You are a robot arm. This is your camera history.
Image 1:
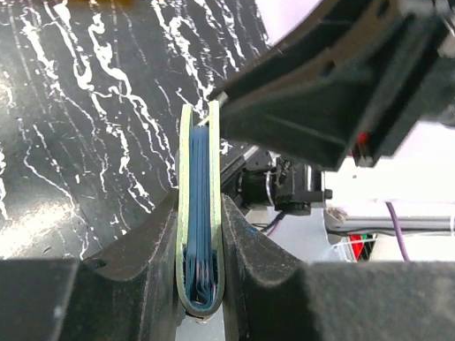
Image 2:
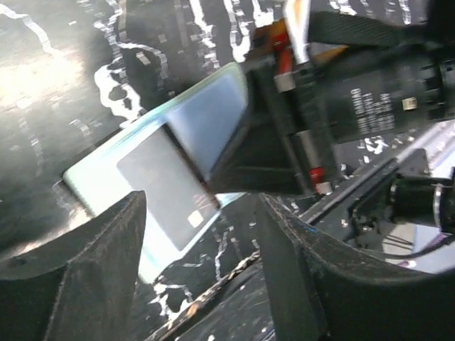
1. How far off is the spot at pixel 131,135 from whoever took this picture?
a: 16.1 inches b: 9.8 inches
b: 9.8 inches
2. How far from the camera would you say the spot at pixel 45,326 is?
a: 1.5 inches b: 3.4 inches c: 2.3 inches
c: 2.3 inches
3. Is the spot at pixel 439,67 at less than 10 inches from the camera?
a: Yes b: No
a: Yes
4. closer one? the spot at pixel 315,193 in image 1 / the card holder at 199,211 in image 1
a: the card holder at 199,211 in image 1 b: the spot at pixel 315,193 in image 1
a: the card holder at 199,211 in image 1
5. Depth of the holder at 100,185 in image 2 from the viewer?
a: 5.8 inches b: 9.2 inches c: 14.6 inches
b: 9.2 inches
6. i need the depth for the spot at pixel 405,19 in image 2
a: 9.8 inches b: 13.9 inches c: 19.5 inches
c: 19.5 inches
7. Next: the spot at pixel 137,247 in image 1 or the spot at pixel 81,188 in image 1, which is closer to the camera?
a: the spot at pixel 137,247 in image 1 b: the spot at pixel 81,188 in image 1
a: the spot at pixel 137,247 in image 1
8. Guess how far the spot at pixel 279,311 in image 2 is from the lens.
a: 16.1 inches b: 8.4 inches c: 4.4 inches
c: 4.4 inches
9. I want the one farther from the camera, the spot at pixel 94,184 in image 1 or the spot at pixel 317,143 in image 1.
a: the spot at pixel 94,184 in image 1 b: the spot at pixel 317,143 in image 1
a: the spot at pixel 94,184 in image 1
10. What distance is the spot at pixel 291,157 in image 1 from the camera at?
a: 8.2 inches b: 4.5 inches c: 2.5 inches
a: 8.2 inches
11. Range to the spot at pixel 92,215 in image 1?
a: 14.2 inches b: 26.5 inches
a: 14.2 inches
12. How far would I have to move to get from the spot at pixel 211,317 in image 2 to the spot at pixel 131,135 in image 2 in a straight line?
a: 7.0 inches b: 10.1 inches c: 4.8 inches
a: 7.0 inches
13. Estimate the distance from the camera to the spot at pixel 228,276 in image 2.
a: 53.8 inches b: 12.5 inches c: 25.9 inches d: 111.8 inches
b: 12.5 inches
